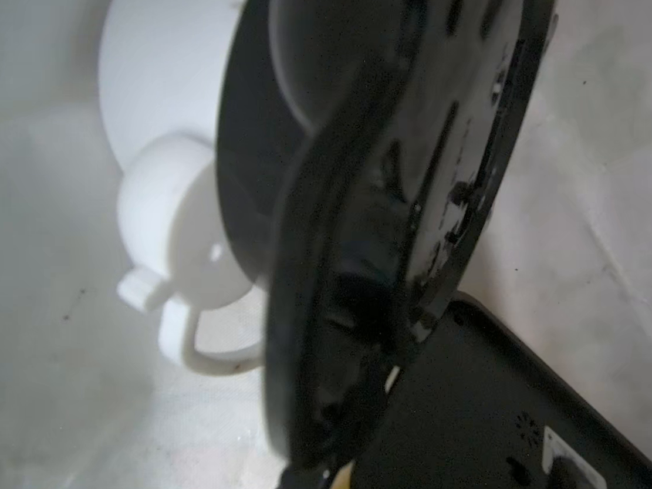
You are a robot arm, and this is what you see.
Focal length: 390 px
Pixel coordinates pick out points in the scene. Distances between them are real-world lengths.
<question>Calculate the distance from the spot at (287, 488) to the spot at (271, 396). Roughly is fine.</question>
<answer>3 centimeters</answer>
<question>how much further back is the spot at (287, 488) compared to the spot at (276, 329)
Roughly is fine.</question>
<answer>2 centimeters</answer>
<question>Work out how far the spot at (271, 396) is from the camera's viewpoint. Roughly is fine.</question>
<answer>7 centimeters</answer>
<question>What depth does the camera see the spot at (266, 346) at? Roughly is fine.</question>
<answer>7 centimeters</answer>
